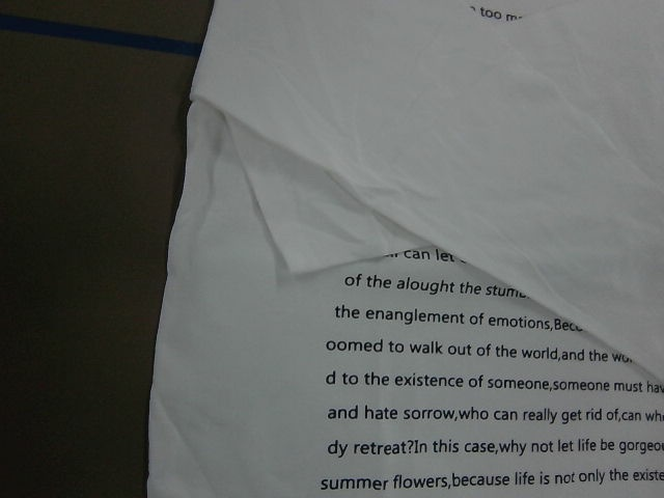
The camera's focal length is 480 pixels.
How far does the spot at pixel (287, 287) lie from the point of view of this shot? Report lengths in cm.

31.8

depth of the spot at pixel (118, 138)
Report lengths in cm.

30.5

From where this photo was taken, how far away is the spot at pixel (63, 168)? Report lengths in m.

0.295

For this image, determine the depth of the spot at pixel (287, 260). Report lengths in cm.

32.0

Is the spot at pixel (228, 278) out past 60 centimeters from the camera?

no

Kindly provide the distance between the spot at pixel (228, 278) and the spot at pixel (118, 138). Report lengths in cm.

11.2

